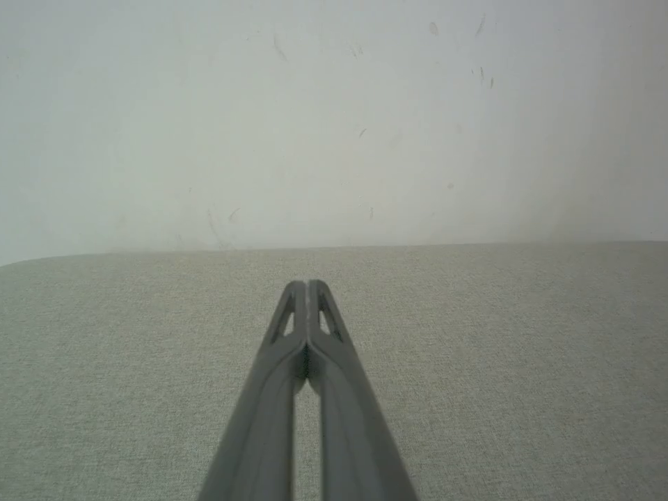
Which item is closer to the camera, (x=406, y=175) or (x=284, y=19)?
(x=284, y=19)

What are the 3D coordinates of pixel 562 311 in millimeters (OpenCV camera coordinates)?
(216, 58, 333)

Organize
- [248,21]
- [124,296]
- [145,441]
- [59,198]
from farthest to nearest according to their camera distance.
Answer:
[59,198], [248,21], [124,296], [145,441]

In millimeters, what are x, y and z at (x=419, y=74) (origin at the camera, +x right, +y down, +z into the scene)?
(119, -246, 474)

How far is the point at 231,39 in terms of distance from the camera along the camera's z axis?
42.6 cm

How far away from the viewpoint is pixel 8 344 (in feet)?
0.903

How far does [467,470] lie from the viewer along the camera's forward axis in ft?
0.665

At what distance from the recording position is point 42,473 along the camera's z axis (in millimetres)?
186

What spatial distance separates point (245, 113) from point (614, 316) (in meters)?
0.491

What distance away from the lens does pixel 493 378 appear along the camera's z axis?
258 millimetres

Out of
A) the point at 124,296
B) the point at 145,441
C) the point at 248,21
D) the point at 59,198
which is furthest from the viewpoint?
the point at 59,198

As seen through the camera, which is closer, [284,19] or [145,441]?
[145,441]

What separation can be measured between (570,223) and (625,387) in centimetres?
46.1

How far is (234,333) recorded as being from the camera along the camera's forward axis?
0.948ft

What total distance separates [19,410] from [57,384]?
2.6 cm

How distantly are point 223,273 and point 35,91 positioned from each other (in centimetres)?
37.9

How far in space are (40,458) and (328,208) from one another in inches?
17.95

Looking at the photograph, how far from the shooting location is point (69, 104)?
0.445 metres

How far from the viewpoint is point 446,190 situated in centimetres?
57.2

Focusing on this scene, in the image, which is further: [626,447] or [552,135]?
[552,135]

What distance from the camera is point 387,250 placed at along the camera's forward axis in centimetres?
44.3

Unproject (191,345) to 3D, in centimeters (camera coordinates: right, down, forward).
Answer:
(-11.7, 7.8, 27.6)

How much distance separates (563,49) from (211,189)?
554 mm
